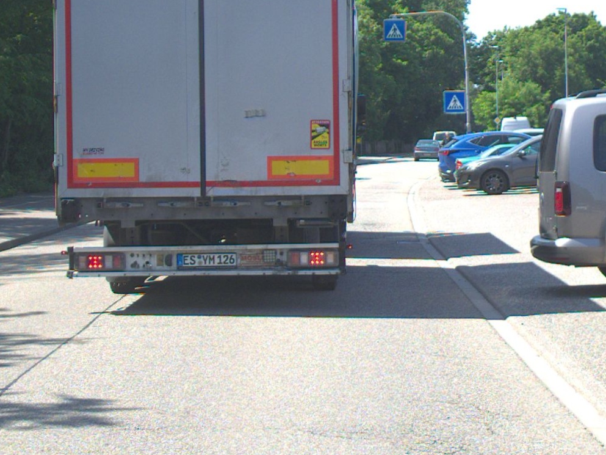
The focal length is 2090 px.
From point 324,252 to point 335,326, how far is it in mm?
1129

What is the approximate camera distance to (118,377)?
12965mm

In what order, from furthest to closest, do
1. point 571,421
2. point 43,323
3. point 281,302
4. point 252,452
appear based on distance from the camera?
point 281,302, point 43,323, point 571,421, point 252,452

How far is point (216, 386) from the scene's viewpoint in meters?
12.6

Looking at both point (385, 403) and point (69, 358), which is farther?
point (69, 358)

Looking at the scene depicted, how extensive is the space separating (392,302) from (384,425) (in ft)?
26.0

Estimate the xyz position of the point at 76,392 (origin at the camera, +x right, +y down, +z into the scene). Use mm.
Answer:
(-1323, 956, 12231)

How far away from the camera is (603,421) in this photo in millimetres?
11325

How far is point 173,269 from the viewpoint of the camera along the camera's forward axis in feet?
58.2

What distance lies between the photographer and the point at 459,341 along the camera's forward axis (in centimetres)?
1538

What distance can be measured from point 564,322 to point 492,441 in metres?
6.09

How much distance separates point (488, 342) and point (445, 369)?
182 cm

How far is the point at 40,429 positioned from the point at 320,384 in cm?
247

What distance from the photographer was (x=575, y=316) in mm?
17127

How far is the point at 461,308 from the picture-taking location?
1826 centimetres

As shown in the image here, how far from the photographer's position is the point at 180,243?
19971 mm

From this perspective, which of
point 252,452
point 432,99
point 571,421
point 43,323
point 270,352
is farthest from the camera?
point 432,99

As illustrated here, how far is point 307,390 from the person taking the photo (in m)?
12.4

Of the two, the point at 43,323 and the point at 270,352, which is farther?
the point at 43,323

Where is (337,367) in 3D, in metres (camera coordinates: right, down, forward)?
(0.23, 0.90, 13.63)

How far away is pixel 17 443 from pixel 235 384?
262cm

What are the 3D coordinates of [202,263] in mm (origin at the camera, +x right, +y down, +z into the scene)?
(-853, 304, 17856)

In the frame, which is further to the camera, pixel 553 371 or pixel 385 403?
pixel 553 371
